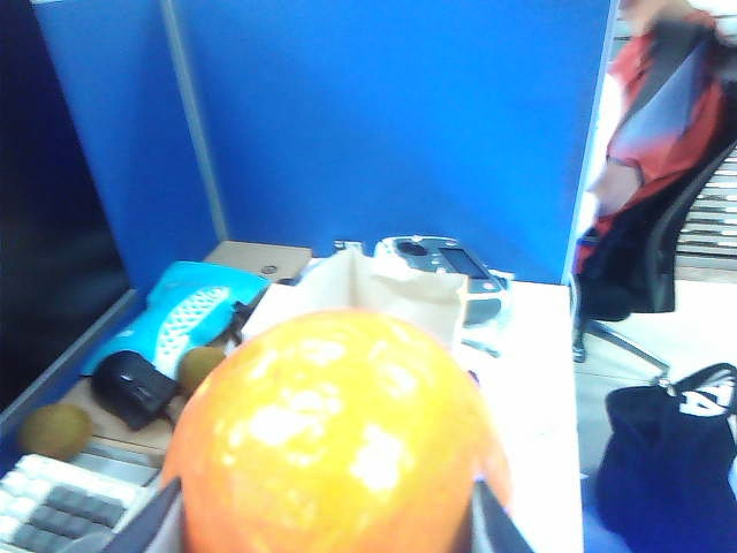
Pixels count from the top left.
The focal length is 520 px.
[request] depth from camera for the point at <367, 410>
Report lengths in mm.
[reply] 88 mm.
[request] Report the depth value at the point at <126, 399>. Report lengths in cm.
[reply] 60 cm.
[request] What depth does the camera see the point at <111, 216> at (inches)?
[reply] 27 in.
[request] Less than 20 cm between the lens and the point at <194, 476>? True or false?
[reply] True.
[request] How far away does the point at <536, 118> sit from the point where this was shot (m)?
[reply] 0.69 m.
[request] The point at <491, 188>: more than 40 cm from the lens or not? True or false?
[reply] True.
